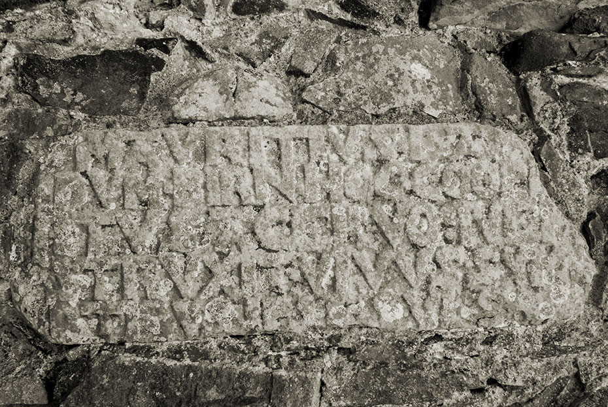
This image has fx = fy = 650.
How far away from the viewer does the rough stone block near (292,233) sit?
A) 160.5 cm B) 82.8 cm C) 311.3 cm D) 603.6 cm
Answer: B
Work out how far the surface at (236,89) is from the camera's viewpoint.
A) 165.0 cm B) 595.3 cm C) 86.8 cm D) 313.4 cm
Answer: C
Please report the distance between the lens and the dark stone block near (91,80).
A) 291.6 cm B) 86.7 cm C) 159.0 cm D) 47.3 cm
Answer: B
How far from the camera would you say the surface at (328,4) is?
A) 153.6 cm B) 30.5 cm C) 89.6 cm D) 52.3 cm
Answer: C
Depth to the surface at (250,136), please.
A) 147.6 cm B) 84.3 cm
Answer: B
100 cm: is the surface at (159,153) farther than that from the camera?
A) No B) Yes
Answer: A
